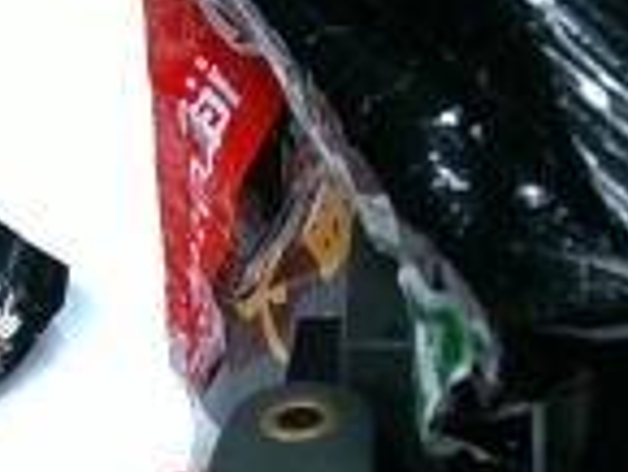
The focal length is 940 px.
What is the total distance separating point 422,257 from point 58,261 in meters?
0.285

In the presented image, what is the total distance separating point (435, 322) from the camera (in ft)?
0.248

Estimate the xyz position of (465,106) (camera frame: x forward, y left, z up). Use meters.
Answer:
(0.073, -0.012, 0.010)

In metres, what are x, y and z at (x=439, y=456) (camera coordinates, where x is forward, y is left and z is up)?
(0.077, -0.010, -0.018)

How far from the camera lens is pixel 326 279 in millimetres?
109

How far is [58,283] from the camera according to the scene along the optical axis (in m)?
0.334

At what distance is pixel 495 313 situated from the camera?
0.220 ft

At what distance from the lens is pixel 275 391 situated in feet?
0.247

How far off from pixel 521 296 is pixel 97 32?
1.446 ft

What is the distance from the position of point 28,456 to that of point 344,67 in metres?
0.269

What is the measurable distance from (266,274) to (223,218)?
0.061ft

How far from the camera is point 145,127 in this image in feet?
1.419

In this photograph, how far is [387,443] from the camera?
0.077 metres

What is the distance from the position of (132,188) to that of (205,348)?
24.2 centimetres

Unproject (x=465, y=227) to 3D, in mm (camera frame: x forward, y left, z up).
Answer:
(69, -11, 1)

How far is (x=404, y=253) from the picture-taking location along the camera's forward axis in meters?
0.076

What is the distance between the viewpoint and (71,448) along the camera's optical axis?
320 mm

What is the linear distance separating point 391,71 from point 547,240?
0.020 meters
